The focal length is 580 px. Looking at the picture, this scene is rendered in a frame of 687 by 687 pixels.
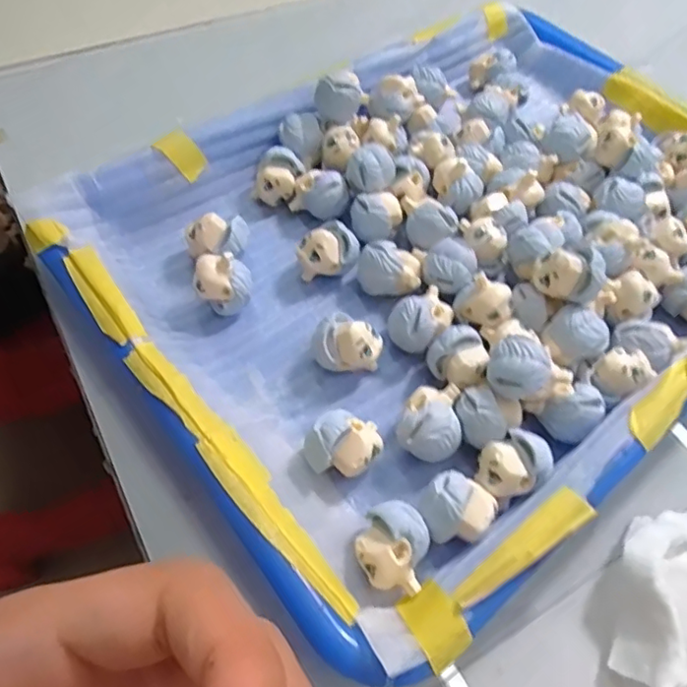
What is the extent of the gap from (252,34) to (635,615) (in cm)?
42.3

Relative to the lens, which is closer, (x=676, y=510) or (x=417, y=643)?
(x=417, y=643)

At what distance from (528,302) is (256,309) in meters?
0.119

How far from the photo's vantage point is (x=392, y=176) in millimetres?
288

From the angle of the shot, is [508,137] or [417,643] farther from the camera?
[508,137]

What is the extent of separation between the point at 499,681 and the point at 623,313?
0.520 feet

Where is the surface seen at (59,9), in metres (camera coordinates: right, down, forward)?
(-0.263, -0.310, 0.540)

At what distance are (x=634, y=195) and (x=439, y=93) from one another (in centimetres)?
12.5

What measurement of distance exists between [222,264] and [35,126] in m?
0.246

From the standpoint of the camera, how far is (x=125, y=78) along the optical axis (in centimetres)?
39.8

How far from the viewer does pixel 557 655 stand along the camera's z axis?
0.647 feet

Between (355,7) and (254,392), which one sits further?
(355,7)

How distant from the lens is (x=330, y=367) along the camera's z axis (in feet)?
0.789

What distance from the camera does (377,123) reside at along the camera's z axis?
30.2cm

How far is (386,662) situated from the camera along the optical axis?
0.536 feet

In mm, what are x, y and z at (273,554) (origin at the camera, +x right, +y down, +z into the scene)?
(-22, 66, 181)

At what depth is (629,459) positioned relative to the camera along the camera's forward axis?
0.207 m

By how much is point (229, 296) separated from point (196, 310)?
0.070ft

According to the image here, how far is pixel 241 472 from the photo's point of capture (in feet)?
0.647

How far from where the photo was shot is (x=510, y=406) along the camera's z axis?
0.224 meters

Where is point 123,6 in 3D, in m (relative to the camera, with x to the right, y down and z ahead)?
(-0.214, -0.329, 0.568)

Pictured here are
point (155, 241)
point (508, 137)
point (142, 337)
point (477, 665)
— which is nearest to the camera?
point (477, 665)

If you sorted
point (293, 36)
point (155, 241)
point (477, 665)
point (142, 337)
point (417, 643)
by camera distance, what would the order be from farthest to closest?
point (293, 36) → point (155, 241) → point (142, 337) → point (477, 665) → point (417, 643)
